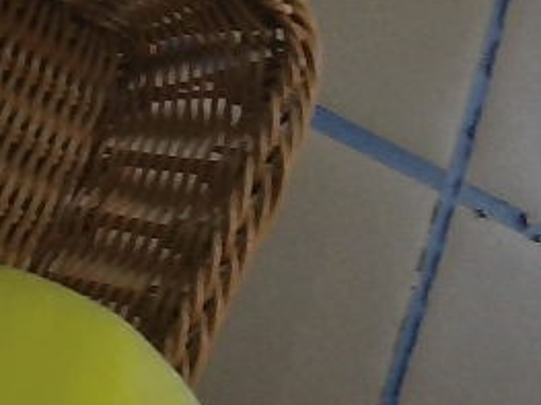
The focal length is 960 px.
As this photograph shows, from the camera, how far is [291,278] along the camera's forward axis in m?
0.372

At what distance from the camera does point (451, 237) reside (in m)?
0.410

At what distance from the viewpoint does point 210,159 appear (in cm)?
29.7

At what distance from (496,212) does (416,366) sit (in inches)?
2.91

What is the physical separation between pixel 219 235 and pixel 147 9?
8.2cm

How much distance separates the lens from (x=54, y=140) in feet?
1.023

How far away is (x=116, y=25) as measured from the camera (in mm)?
318

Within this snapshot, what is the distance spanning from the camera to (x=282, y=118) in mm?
294

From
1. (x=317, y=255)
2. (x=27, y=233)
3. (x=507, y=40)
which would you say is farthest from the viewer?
(x=507, y=40)

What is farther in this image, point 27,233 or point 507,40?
point 507,40

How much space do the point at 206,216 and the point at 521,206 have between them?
18.8 centimetres

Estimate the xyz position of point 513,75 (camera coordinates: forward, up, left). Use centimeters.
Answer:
(42.2, 5.5, -10.2)

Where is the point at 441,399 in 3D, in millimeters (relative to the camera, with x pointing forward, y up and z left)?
(412, -80, -68)

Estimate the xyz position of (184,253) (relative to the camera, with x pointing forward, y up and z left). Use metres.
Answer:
(0.287, -0.015, 0.026)

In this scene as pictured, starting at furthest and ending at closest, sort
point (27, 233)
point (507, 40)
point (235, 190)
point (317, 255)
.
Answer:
point (507, 40) > point (317, 255) > point (27, 233) > point (235, 190)

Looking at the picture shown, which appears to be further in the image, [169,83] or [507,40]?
[507,40]

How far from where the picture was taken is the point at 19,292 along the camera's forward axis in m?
0.135

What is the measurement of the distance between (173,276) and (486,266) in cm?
17.9

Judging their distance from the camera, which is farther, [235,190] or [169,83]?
[169,83]

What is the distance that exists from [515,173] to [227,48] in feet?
0.560

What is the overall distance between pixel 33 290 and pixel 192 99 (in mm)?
179

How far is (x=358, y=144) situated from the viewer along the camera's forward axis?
15.10 inches

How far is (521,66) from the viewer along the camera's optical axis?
0.424 m
